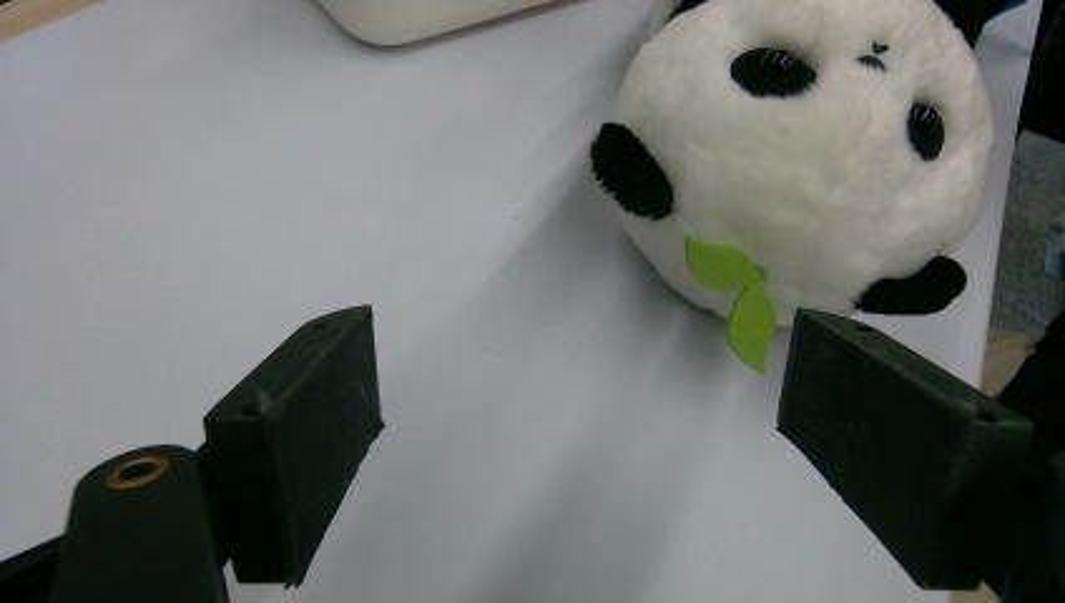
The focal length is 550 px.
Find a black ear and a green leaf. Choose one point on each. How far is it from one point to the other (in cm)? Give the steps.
Black ear: at (918, 295), depth ≈ 18.1 cm
Green leaf: at (752, 320), depth ≈ 18.7 cm
Offset in the image plane ≈ 5.4 cm
Depth offset = 18.7 - 18.1 = 0.6 cm
Straight-line distance = √(offset in the image plane² + depth offset²) = √(5.4² + 0.6²) = 5.4 cm
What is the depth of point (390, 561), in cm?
17.5
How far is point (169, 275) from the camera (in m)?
0.227
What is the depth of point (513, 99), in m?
0.311
